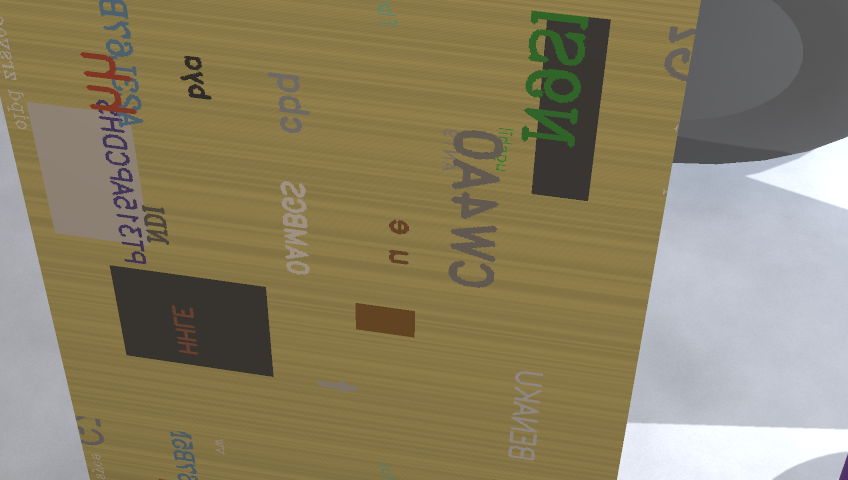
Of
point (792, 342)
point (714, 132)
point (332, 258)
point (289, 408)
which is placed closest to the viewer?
point (332, 258)

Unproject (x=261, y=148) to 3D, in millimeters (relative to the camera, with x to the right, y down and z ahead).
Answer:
(-45, -25, 381)

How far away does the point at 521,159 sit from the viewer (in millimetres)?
367

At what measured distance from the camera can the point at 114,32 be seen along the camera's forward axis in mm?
364

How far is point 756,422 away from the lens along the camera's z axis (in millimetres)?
555

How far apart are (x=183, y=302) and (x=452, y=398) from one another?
0.089 m

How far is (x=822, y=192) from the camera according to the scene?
0.661m

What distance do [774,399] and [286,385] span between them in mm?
221

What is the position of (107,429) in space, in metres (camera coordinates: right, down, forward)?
(-0.109, 0.065, 0.479)

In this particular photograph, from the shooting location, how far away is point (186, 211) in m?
0.402

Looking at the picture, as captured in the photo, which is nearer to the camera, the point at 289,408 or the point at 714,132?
the point at 289,408

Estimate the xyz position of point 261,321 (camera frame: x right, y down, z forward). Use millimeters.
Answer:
(-50, 25, 428)

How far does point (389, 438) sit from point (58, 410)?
16.7cm

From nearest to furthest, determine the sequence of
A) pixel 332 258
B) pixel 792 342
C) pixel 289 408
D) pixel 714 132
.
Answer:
pixel 332 258 → pixel 289 408 → pixel 792 342 → pixel 714 132

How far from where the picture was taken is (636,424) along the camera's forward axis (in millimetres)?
553

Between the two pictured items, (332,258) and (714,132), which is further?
(714,132)

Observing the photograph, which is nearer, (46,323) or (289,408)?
(289,408)

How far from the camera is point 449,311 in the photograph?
41.0cm

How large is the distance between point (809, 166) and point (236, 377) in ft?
1.135

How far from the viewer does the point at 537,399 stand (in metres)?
0.429

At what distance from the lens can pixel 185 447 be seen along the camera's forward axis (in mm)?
478

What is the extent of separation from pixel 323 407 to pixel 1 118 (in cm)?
32.3

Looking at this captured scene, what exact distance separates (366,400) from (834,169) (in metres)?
0.328
